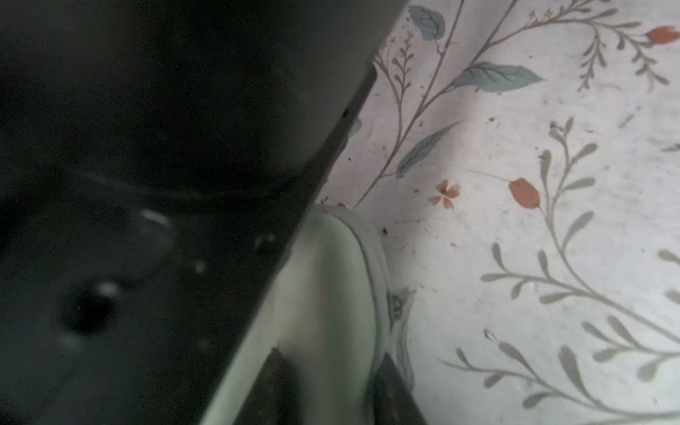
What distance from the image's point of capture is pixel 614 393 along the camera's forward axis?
87mm

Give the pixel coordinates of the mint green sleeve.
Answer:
[327, 302]

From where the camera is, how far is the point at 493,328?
10.1 centimetres

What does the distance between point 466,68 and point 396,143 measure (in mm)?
39

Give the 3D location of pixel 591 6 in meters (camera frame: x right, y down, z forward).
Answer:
(0.089, -0.068, 0.106)

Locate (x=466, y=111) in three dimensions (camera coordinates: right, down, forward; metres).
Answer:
(0.049, -0.037, 0.117)

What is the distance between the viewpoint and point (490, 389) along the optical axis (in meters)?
0.098

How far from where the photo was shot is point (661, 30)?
0.097 meters

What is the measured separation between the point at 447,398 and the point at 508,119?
9.2cm

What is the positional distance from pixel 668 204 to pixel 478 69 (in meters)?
0.070

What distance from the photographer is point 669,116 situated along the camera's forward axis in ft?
0.303

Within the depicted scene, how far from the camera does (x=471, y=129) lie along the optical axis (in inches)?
4.54

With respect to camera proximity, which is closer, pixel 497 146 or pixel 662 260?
pixel 662 260

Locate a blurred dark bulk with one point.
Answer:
(107, 111)

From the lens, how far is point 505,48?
116mm

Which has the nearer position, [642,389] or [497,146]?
[642,389]

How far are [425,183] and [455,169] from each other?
0.038ft

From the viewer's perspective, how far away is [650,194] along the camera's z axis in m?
0.091
